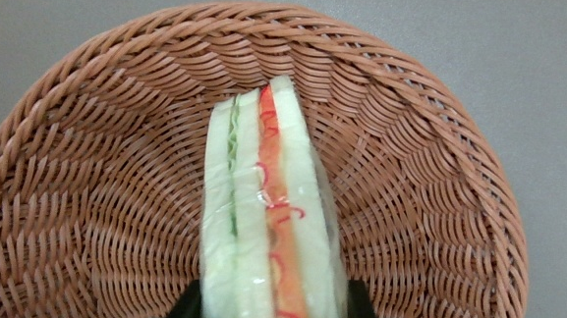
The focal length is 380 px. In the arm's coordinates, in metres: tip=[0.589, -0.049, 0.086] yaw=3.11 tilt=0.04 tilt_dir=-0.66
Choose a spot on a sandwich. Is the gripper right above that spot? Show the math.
Sandwich: pixel (270, 258)
Going straight down, the gripper lands at: (280, 296)
Offset right in the image ≈ 0.000 m
Offset up in the image ≈ 0.027 m
Image right, in the arm's axes = (cos(yaw), sin(yaw)) = (cos(3.11), sin(3.11)) = (-1.000, 0.032)
Image up, in the arm's axes = (-sin(yaw), cos(yaw)) = (-0.032, -1.000)
Move = offset right × image right + offset up × image up = 0.000 × (-1.000, 0.032) + 0.027 × (-0.032, -1.000) = (-0.001, -0.027) m
New position = tip + move = (0.589, -0.049) + (-0.001, -0.027) = (0.588, -0.076) m
Length of the move = √((-0.001)² + (-0.027)²) = 0.027 m
Lined up (within 0.02 m)? 0.027 ≥ 0.02, so no
